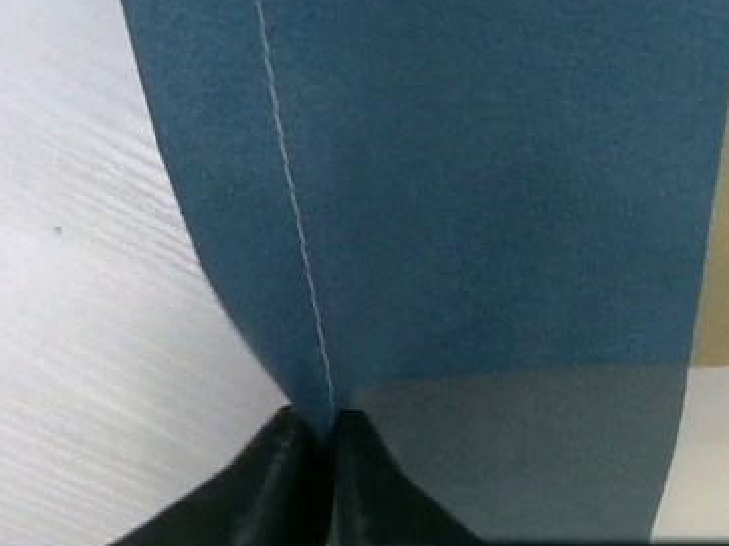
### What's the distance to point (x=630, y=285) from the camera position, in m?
0.154

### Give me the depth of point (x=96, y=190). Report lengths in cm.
16.0

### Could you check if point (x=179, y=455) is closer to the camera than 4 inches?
nope

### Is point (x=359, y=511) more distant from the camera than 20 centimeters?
nope

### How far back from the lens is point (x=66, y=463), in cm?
18.7

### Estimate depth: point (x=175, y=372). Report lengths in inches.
6.9

